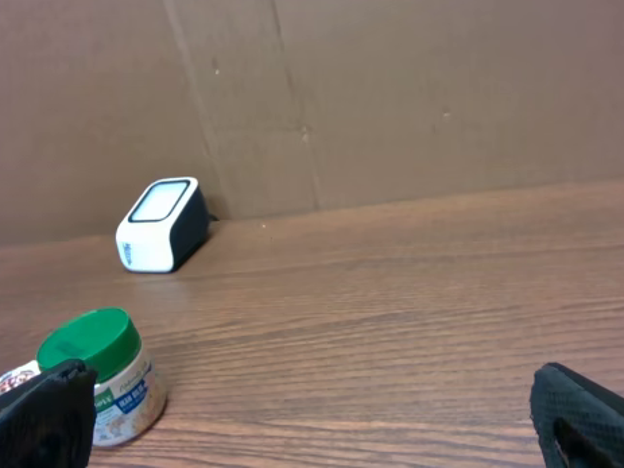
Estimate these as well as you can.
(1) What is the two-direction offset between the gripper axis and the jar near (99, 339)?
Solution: 6.4 inches to the left, 5.3 inches down
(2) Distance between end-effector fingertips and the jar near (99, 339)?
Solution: 10.9 inches
